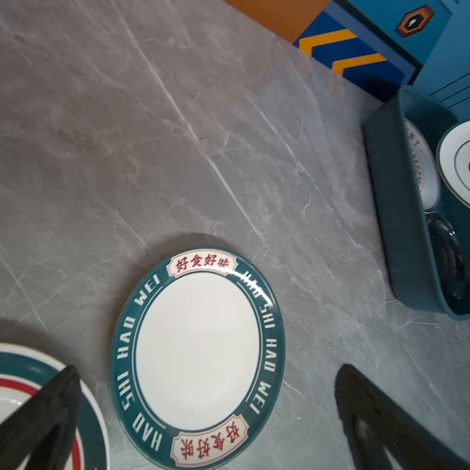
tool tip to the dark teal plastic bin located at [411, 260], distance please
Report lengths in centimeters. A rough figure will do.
Distance is 42 cm.
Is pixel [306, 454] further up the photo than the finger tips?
No.
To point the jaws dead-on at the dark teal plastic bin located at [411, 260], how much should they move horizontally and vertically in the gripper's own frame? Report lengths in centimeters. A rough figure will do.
Move 30 cm to the right and 12 cm down.
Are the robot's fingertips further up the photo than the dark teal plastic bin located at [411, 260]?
No.
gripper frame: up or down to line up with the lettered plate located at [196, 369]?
In the gripper's frame, the vertical direction toward the lettered plate located at [196, 369] is down.
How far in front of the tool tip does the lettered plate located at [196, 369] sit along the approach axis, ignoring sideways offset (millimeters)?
Still 108 mm.
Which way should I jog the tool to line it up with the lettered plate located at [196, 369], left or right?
I'd say left.
